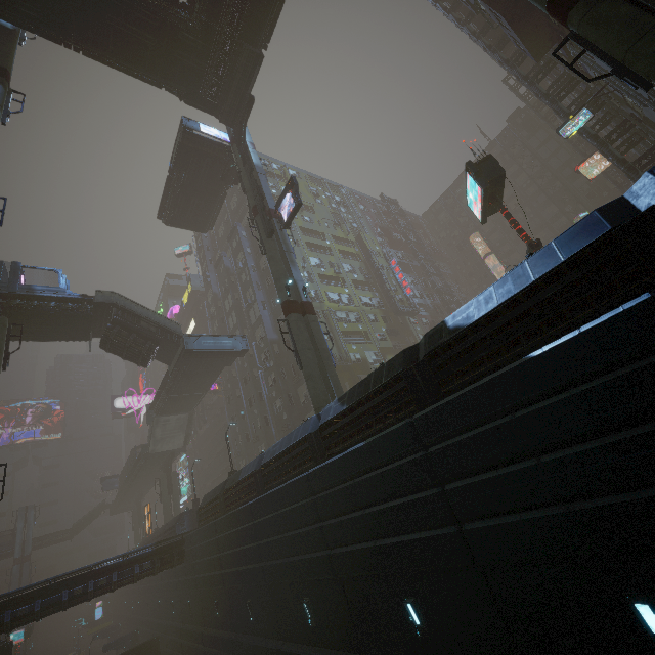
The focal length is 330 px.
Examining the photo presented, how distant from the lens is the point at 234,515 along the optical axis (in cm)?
1858

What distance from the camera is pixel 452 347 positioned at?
8.95 metres

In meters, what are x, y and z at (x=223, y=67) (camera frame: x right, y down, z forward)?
(-7.80, -19.55, 24.58)

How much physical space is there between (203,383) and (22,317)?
1677cm

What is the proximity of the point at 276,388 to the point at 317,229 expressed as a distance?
2656 cm

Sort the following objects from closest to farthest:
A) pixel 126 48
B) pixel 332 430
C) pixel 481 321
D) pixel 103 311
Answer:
1. pixel 481 321
2. pixel 332 430
3. pixel 126 48
4. pixel 103 311

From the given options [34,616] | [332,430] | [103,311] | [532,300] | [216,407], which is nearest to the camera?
[532,300]

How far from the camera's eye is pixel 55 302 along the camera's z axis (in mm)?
24922

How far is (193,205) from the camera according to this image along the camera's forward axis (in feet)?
113

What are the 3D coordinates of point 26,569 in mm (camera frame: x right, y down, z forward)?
(-50962, 40926, 55375)

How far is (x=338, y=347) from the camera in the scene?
37.9 metres

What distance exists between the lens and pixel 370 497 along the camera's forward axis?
410 inches

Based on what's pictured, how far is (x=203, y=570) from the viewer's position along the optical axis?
22.4 metres

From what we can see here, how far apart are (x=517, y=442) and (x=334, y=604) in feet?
32.3

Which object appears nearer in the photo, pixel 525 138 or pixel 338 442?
pixel 338 442

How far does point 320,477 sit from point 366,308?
34.5 metres

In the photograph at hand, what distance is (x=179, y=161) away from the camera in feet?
98.7

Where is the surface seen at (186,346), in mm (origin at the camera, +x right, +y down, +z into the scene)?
(-12320, 1658, 28672)

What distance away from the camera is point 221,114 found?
27.4 metres

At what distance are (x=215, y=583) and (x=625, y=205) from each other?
26.7m

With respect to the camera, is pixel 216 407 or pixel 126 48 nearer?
pixel 126 48

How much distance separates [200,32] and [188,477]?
63.4 meters

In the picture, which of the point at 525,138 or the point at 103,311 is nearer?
the point at 103,311
